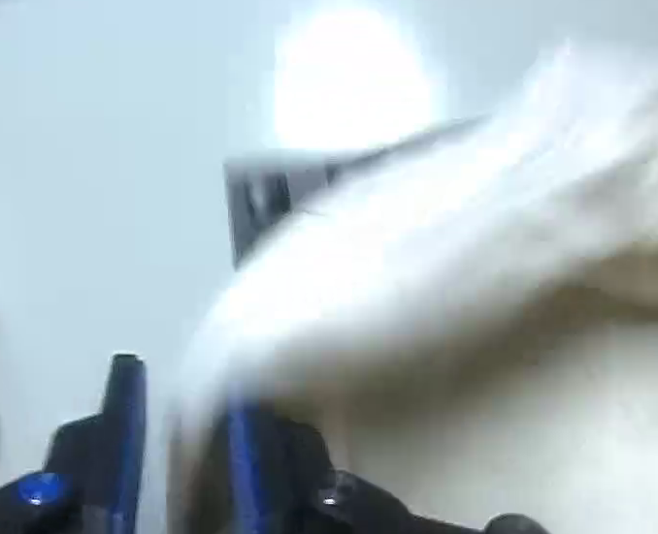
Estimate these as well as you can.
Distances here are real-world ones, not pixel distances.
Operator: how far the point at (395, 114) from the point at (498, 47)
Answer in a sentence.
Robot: As the crow flies, the point at (395, 114) to the point at (498, 47) is 7.8 centimeters.
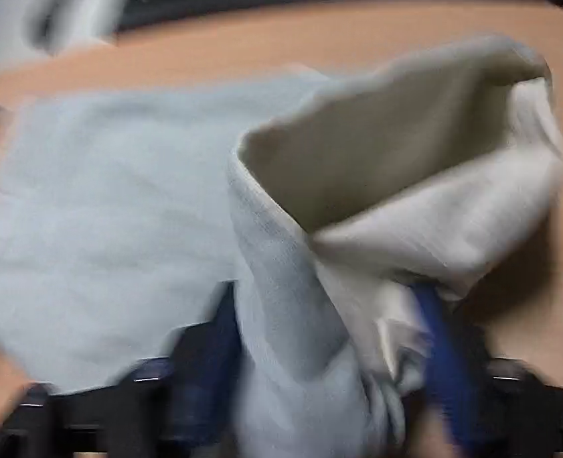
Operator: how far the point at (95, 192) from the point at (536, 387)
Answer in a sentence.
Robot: As the crow flies, the point at (95, 192) to the point at (536, 387) is 25.7 centimeters.
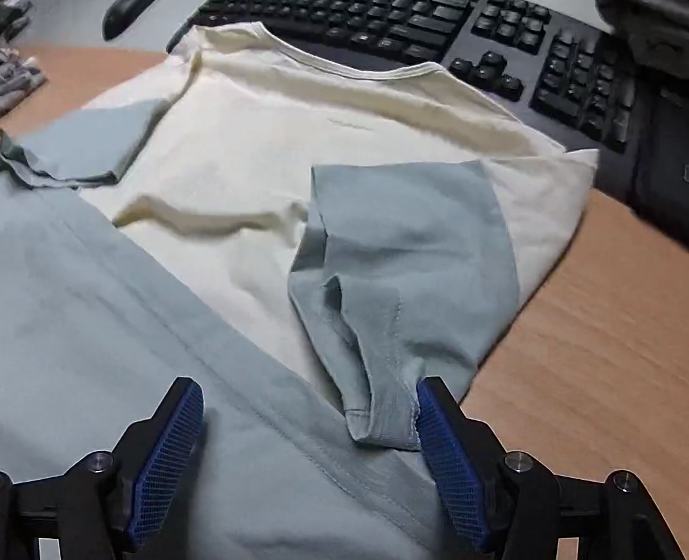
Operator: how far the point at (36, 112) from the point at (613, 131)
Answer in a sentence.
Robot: As the crow flies, the point at (36, 112) to the point at (613, 131) is 52.3 centimeters.
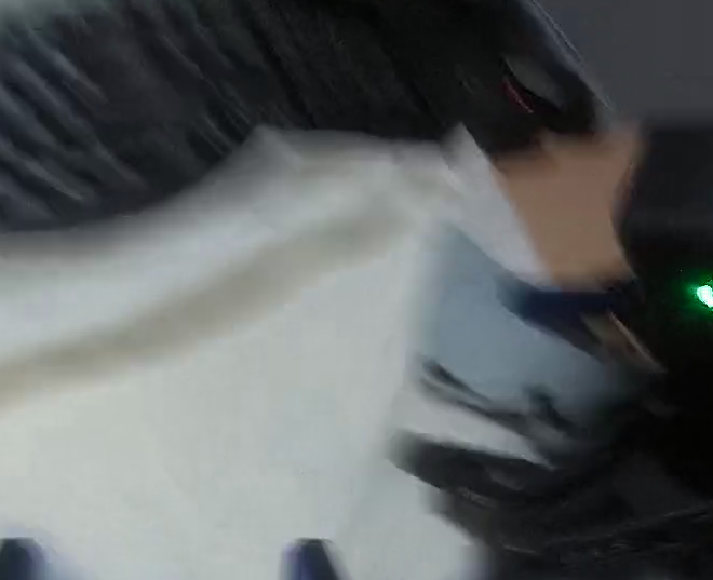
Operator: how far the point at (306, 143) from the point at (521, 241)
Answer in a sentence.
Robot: As the crow flies, the point at (306, 143) to the point at (521, 241) is 11.8 centimeters.
